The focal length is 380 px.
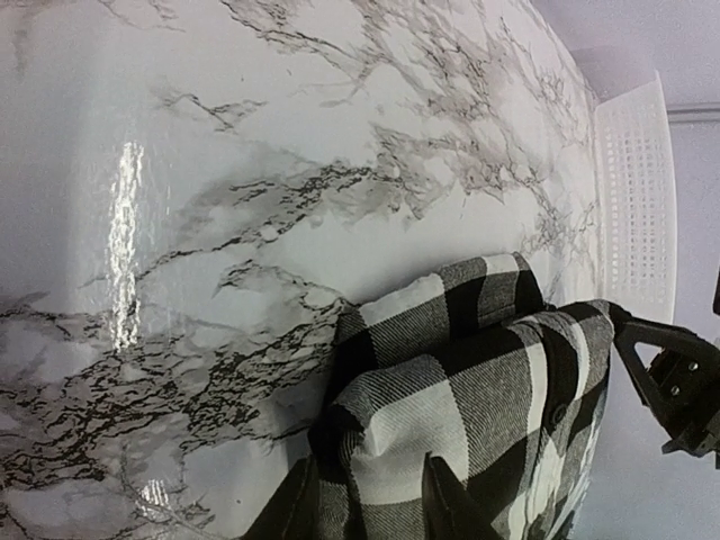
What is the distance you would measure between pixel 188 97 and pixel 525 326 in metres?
0.150

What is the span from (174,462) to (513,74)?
0.306 m

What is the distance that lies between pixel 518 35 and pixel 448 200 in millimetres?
194

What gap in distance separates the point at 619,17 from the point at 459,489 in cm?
48.7

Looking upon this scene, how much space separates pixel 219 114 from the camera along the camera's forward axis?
0.103 m

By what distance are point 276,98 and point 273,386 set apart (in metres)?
0.097

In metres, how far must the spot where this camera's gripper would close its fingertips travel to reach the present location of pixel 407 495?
0.024

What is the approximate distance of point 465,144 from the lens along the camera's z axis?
19.5 cm

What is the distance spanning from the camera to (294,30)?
11.7 centimetres

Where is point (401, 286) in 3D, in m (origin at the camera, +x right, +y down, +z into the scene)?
(0.015, 0.004, 0.164)

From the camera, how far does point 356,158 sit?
14.2 cm

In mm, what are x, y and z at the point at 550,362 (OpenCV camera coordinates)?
(77, 36, 145)

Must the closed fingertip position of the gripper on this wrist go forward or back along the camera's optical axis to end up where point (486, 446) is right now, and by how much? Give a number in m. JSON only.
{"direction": "forward", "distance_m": 0.029}

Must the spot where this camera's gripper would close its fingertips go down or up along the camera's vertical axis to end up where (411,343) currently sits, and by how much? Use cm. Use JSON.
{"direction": "up", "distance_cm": 2.8}

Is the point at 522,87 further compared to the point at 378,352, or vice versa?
the point at 522,87

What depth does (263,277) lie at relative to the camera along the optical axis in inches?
4.65

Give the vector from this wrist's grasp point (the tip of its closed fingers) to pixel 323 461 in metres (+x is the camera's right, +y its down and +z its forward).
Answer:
(-0.014, 0.004, 0.015)

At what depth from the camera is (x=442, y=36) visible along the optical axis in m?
0.180

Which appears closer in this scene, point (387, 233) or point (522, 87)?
point (387, 233)

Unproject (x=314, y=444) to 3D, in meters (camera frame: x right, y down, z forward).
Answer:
(-0.017, 0.054, 0.113)

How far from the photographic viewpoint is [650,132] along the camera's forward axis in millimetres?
350

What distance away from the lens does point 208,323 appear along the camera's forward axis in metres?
0.106

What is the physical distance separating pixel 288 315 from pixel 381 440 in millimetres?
51

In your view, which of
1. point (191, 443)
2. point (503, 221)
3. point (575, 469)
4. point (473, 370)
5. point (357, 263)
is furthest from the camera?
point (503, 221)

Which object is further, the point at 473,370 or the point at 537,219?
the point at 537,219

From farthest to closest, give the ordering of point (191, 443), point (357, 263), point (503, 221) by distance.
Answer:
point (503, 221) > point (357, 263) > point (191, 443)

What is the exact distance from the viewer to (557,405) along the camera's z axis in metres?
0.149
